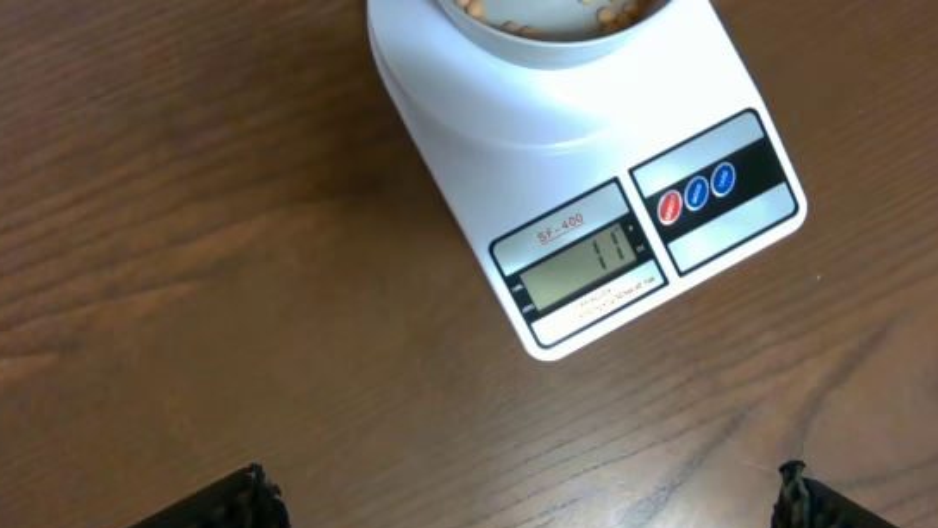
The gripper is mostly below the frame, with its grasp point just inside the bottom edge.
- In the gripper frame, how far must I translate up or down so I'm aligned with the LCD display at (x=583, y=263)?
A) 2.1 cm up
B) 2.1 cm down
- B
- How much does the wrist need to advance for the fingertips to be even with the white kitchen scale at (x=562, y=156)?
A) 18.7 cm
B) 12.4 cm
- A
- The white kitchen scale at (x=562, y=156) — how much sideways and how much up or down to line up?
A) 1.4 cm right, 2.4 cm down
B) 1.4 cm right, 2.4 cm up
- B
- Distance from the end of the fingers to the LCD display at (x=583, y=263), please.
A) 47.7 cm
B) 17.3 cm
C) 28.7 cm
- B
